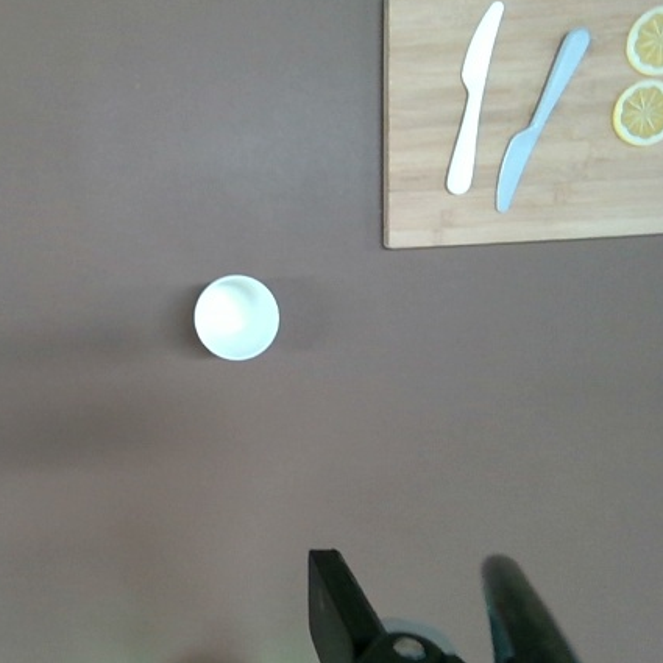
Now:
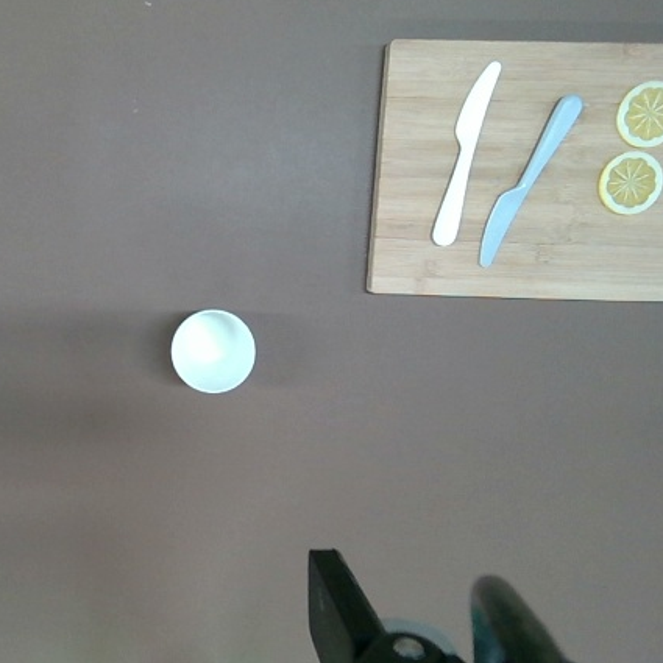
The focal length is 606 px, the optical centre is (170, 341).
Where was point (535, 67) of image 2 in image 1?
[539, 4]
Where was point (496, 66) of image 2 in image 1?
[499, 6]
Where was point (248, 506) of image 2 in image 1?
[283, 474]
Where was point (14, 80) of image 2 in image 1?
[15, 65]
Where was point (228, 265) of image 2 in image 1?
[243, 233]
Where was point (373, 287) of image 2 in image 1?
[391, 243]
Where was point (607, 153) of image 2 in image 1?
[619, 85]
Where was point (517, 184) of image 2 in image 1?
[528, 125]
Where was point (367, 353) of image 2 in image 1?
[390, 309]
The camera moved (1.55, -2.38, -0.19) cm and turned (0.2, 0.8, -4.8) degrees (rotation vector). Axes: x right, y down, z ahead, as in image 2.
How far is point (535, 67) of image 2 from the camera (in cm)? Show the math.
In image 1: (539, 4)
Lens distortion: small
Without the rotation = (539, 4) rotated by (-0.2, -0.8, 4.8) degrees = (553, 41)
Shift in y = 41 - 67 = -26 px
Pixels from centre = 41 - 341 = -300 px
Depth = (focal length × move down - pixels from centre × move ahead) / shift = (606 × (-2.38) - (-300) × (-0.19)) / (-26) = (-1442.28 - 57) / (-26) = -1499.28 / (-26) = 57.7 cm
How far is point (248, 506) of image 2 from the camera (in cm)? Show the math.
In image 1: (283, 474)
Lens distortion: small
Without the rotation = (283, 474) rotated by (-0.2, -0.8, 4.8) degrees = (263, 485)
Shift in y = 485 - 506 = -21 px
Pixels from centre = 485 - 341 = 144 px
Depth = (focal length × move down - pixels from centre × move ahead) / shift = (606 × (-2.38) - 144 × (-0.19)) / (-21) = (-1442.28 - (-27.36)) / (-21) = -1414.92 / (-21) = 67.4 cm
